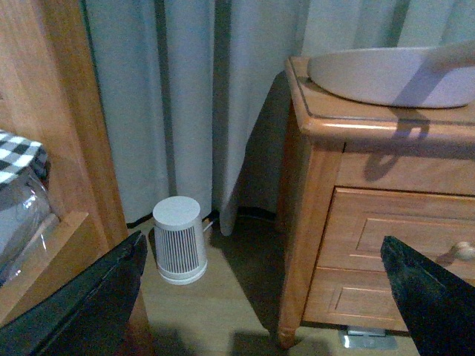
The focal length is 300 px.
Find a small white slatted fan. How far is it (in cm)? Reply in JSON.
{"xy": [179, 239], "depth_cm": 69.8}
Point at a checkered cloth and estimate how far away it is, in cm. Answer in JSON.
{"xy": [18, 152], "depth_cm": 27.3}
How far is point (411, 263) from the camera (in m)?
0.087
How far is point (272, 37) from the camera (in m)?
0.656
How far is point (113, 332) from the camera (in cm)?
7.9
